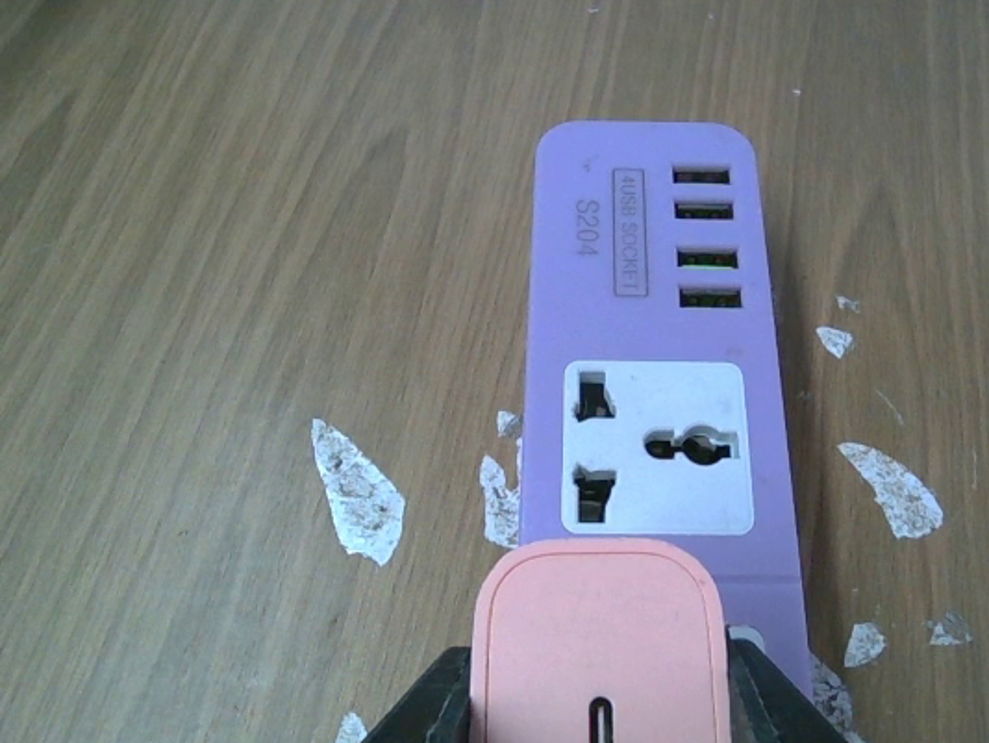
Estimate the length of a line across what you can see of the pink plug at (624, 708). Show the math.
Real size ≈ 2.7 cm
Edge pixels: (473, 708), (728, 708)
Size in pixels = 728 - 473 = 255 px
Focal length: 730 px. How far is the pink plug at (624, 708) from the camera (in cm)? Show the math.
Distance = focal length · real size / size in pixels = 730 · 2.7 / 255 = 7.7 cm
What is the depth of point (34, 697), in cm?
13.9
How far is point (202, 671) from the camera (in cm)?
14.2
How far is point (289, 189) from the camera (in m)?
0.189
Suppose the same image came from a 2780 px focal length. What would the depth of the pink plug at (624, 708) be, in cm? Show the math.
Distance = focal length · real size / size in pixels = 2780 · 2.7 / 255 = 29.4 cm
